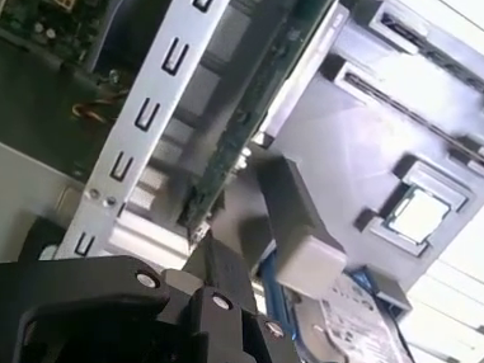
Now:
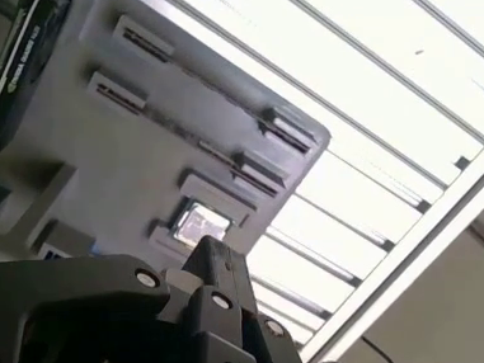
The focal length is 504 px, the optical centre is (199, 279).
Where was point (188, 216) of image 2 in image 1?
[407, 204]
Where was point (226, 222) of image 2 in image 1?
[445, 208]
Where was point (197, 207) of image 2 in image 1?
[418, 194]
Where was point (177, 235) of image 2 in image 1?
[392, 224]
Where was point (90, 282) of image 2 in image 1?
on the gripper
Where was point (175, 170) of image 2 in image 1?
[401, 158]
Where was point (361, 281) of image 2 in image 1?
out of view
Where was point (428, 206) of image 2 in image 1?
out of view
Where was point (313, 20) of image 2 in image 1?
out of view
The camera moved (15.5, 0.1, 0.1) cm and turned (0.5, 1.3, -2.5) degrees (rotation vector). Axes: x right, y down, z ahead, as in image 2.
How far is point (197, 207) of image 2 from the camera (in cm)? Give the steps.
Match in image 1: (418, 194)
Lens distortion: small
Corrected for the turn = (418, 194) rotated by (-0.5, -1.3, 2.5) degrees = (408, 209)
Parallax in x = 408 - 197 = 211 px
Pixels from centre = 408 - 199 = 209 px
Depth = (focal length * move right - pixels from centre * move ahead) / parallax = (504 * 15.5 - 209 * 0.1) / 211 = (7812 - 20.9) / 211 = 7791.1 / 211 = 36.9 cm
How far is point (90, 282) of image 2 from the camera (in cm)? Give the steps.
Match in image 1: it moves with the camera, so can't triangulate
Depth by eye: about 10.0 cm
